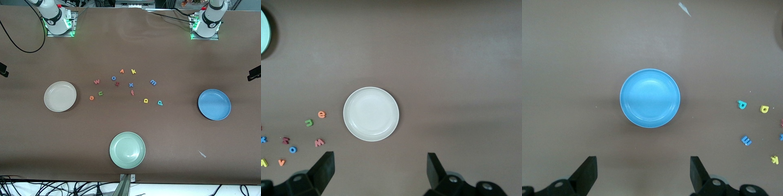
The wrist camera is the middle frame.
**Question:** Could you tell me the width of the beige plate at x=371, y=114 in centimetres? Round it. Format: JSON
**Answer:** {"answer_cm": 20}

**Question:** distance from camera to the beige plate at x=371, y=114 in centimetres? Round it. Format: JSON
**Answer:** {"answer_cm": 58}

